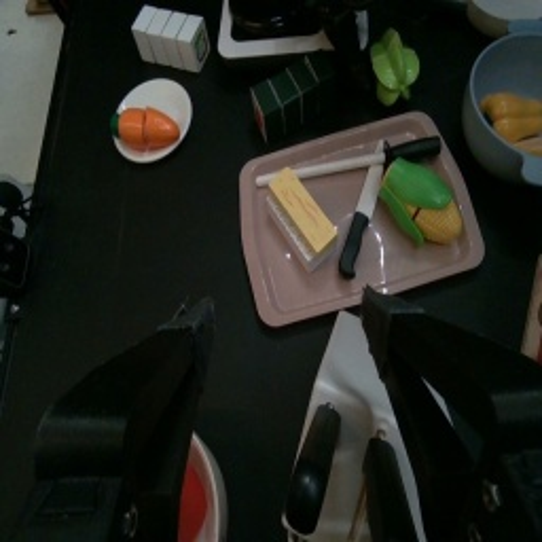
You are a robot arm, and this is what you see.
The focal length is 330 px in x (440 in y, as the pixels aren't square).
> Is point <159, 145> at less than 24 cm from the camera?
no
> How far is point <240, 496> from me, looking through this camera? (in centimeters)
The camera is separated from point <240, 496> by 30 cm.
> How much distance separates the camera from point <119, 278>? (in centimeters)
Looking through the camera, point <119, 278> is about 38 cm away.
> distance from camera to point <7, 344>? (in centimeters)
The range from the camera to point <7, 344> is 37 cm.
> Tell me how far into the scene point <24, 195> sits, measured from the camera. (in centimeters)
From the viewpoint of this photo, point <24, 195> is 42 cm away.
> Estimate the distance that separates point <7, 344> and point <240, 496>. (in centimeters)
The actual distance between point <7, 344> and point <240, 496> is close to 29 cm.
